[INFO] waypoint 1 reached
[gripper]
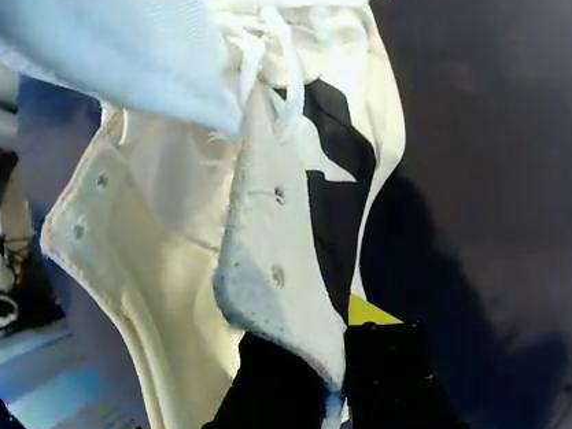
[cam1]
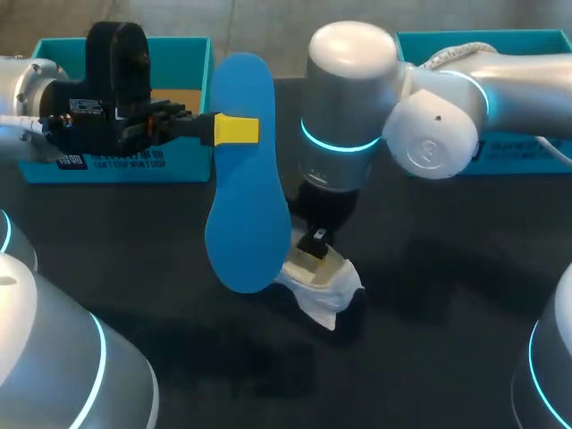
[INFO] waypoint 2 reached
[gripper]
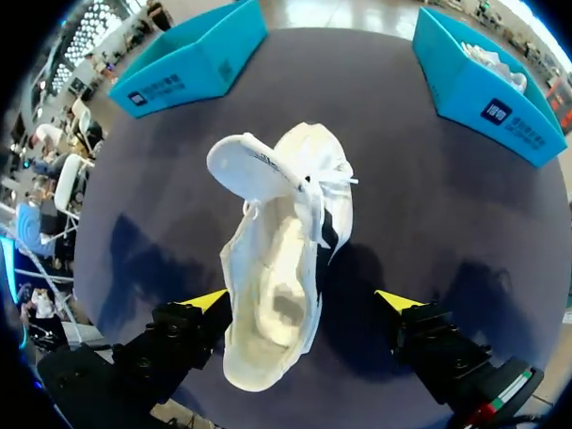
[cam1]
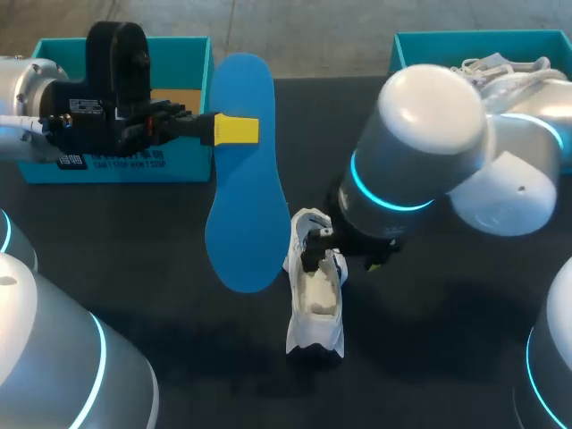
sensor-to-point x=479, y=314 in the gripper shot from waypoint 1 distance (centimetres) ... 18
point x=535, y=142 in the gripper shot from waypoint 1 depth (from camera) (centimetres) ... 16
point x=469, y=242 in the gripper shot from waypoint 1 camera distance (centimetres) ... 18
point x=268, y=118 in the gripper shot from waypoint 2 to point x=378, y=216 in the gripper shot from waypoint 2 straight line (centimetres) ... 23
